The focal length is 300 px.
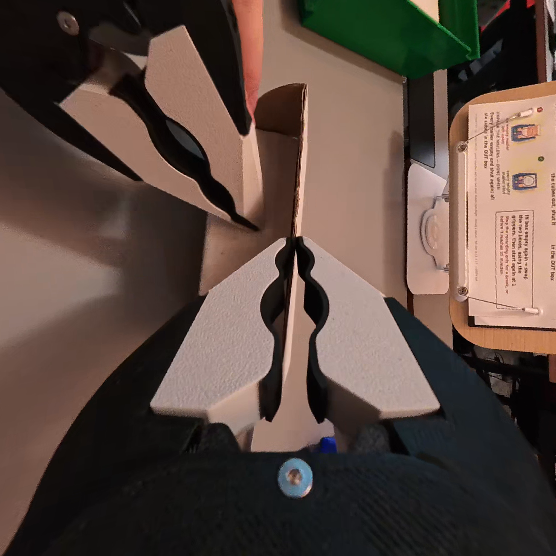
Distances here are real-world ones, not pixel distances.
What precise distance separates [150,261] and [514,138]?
1.499 ft

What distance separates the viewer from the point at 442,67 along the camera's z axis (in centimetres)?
45.2

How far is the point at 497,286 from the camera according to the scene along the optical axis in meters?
0.381

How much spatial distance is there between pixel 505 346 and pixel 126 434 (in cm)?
46.3

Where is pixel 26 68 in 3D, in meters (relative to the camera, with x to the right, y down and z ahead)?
(-0.087, -0.073, 0.108)

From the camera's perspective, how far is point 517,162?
366 millimetres

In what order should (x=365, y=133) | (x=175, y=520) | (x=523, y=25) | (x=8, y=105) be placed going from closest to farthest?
(x=175, y=520) → (x=8, y=105) → (x=365, y=133) → (x=523, y=25)

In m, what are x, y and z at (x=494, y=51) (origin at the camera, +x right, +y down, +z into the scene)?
(1.553, -1.625, 2.011)

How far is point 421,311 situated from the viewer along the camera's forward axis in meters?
0.528

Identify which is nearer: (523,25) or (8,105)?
(8,105)

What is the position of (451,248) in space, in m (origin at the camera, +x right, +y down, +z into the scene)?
(0.245, -0.042, 0.408)

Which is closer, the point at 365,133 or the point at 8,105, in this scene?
the point at 8,105

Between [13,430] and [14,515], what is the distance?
0.175 feet

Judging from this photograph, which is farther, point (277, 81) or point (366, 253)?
point (366, 253)

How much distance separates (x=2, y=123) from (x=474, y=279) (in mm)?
485

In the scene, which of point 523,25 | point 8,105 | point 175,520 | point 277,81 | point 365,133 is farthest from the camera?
point 523,25

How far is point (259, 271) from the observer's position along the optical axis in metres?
0.106

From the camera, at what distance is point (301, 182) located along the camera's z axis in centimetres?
14.8

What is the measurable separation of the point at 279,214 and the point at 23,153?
17.2 cm

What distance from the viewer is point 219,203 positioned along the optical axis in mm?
156

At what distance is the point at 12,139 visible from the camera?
19.9 cm

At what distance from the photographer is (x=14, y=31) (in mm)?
97
